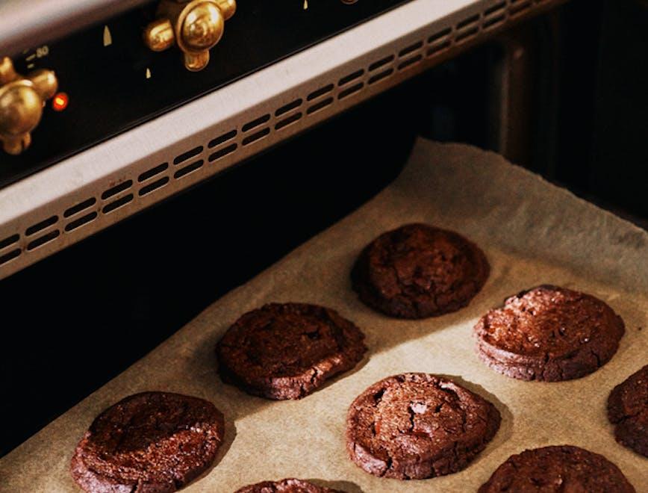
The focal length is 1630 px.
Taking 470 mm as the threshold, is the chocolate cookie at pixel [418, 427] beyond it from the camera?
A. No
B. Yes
B.
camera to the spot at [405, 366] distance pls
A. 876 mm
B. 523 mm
A.
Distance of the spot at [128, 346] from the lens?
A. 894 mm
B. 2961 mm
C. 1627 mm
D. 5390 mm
A.
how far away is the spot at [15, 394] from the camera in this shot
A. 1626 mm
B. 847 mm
B.
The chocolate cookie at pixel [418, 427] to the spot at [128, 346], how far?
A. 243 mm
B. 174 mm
B.
